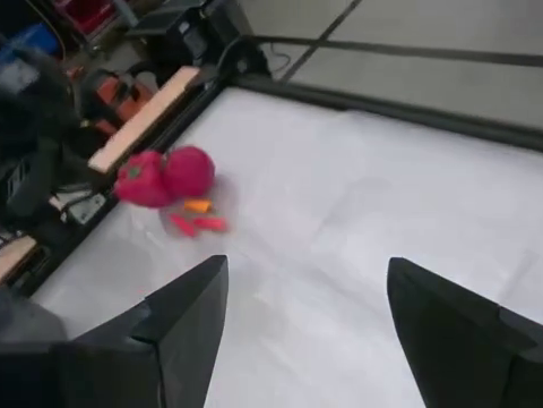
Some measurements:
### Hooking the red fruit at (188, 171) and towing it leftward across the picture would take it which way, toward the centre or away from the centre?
away from the centre

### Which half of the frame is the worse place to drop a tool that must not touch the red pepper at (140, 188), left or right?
left

